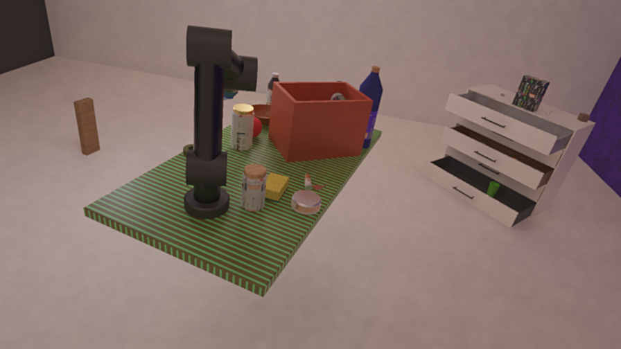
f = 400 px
The estimated depth of the jar seen at 254,188 from the camera is 1.06 m.
Out of the spot at 328,157 and the spot at 216,201, closest to the camera is the spot at 216,201.
A string stretched from the jar seen at 254,188 to the sponge seen at 276,187 would measure 0.11 m.
The sponge seen at 276,187 is at a depth of 1.16 m.
Along the camera's viewing axis, the can seen at 305,202 is 1.12 m out.
The spot at 380,239 lies at roughly 2.32 m from the camera.
The real-world distance between the spot at 380,239 and the can seen at 305,202 is approximately 1.30 m.
